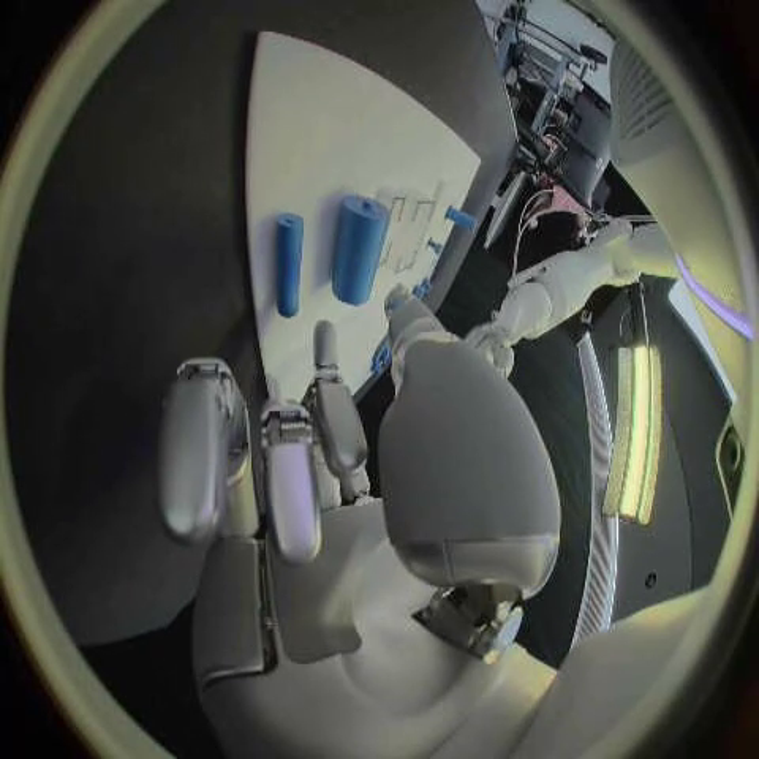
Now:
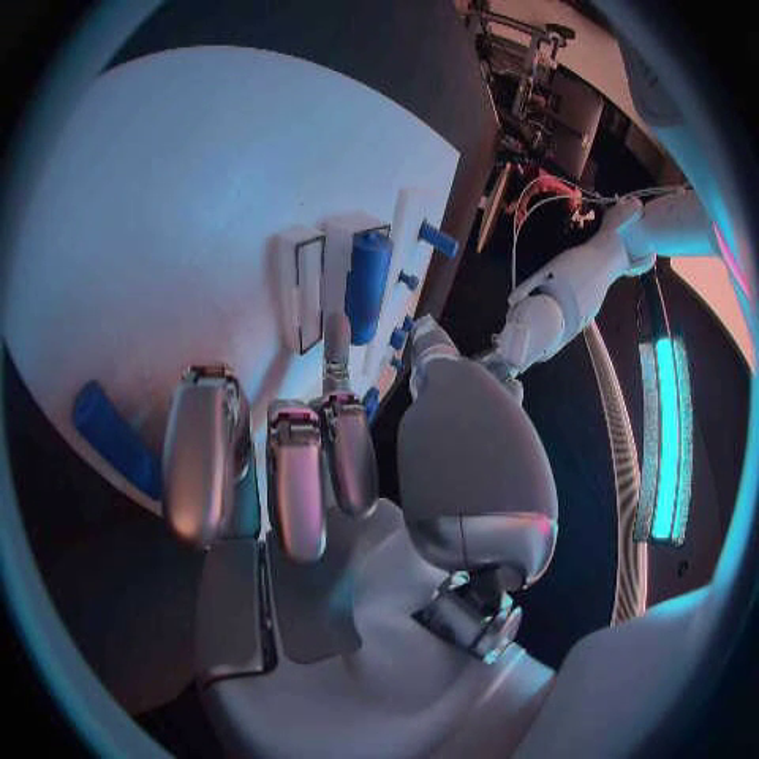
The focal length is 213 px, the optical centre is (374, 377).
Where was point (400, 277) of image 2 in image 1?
[429, 243]
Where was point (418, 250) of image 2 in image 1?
[444, 226]
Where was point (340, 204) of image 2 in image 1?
[410, 182]
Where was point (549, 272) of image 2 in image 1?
[544, 267]
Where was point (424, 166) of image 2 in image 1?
[456, 167]
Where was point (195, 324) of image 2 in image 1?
[337, 219]
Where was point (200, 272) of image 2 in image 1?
[350, 191]
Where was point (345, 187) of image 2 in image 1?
[415, 173]
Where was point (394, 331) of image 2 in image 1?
[417, 286]
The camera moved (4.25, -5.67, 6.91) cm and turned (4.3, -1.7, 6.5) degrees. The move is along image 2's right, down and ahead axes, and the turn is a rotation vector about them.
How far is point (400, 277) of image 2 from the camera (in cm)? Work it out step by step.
In image 1: (429, 243)
Lens distortion: too large to triangulate
Depth by eye: about 21.5 cm
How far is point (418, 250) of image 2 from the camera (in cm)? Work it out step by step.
In image 1: (444, 226)
Lens distortion: too large to triangulate
Depth by eye: about 23.1 cm
